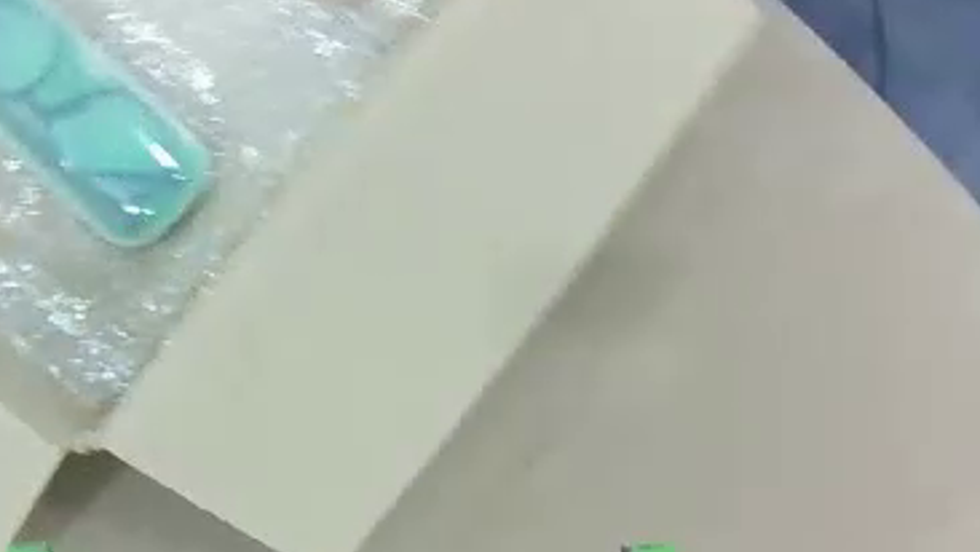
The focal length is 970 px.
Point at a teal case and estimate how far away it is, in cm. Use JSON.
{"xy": [124, 162], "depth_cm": 42.3}
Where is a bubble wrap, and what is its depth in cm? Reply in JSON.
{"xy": [255, 46], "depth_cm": 44.4}
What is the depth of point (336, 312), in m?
0.384
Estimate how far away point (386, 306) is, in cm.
39.3
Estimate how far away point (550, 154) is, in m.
0.403
